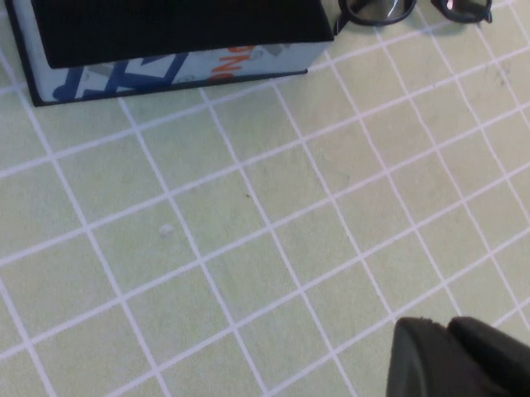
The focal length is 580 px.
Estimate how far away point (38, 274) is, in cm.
27.9
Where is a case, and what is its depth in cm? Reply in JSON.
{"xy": [174, 39], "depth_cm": 29.5}
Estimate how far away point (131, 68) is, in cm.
29.4
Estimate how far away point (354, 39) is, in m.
0.390
